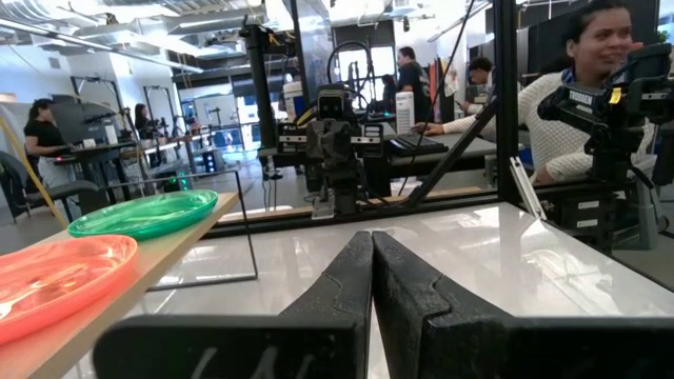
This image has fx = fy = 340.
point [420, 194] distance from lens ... 74 centimeters
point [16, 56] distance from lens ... 380 centimeters
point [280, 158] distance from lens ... 109 centimeters
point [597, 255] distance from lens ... 48 centimeters
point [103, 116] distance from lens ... 357 centimeters
